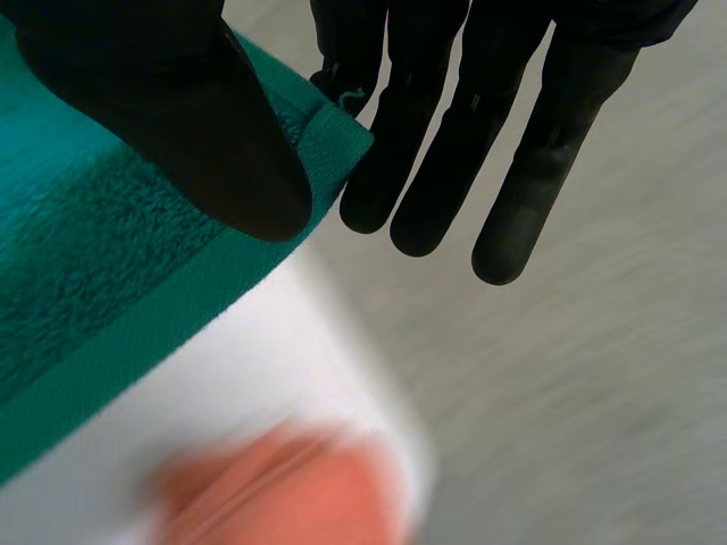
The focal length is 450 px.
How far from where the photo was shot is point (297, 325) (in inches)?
19.03

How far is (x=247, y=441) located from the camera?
1.062ft

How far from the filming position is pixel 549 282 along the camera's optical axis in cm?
53.9

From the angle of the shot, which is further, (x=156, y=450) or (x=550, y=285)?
(x=550, y=285)

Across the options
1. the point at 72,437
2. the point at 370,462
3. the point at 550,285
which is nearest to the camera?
the point at 72,437

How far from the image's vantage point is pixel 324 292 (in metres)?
0.578

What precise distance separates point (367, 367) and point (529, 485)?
27.2 centimetres

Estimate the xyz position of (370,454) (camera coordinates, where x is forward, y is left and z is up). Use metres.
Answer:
(0.363, -0.009, -0.152)

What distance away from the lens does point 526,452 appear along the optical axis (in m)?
0.584

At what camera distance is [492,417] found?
594mm

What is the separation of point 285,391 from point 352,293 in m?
0.244

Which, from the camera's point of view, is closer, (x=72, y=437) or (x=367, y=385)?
(x=72, y=437)

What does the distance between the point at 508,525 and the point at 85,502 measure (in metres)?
0.562

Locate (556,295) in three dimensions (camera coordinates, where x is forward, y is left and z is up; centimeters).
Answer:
(53.9, -23.7, -3.3)

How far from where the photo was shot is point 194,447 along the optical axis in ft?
0.958

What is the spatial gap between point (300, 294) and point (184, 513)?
0.289 meters

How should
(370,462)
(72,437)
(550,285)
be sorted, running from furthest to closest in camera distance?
(550,285)
(370,462)
(72,437)

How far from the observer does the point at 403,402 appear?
0.599 meters

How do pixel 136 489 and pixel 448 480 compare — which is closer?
pixel 136 489

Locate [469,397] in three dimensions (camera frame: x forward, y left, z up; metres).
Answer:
(0.600, -0.148, -0.174)

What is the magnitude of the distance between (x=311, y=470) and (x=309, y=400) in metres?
0.122

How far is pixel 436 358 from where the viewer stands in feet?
1.995

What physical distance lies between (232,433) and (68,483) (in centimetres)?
10.8
